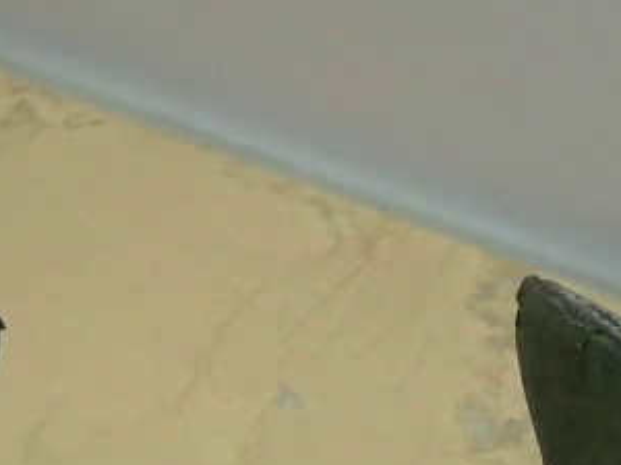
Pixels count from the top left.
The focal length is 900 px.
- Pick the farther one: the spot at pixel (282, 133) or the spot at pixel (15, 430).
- the spot at pixel (282, 133)
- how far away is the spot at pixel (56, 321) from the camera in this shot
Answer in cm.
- about 50.2 cm
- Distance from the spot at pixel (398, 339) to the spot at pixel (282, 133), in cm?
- about 18.7 cm
